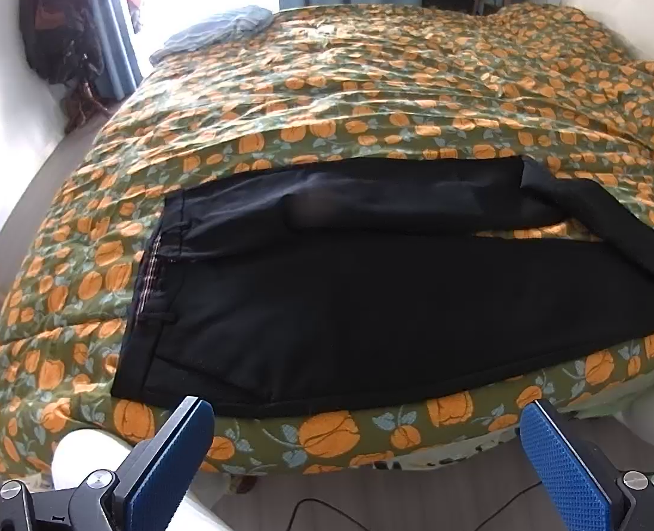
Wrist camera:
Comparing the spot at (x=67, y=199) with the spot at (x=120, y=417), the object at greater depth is the spot at (x=67, y=199).
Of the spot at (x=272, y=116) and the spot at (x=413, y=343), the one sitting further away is the spot at (x=272, y=116).
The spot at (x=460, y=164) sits 23 inches from the camera.
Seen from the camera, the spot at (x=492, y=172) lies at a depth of 22 inches.
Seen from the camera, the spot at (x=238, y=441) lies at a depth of 12 inches.
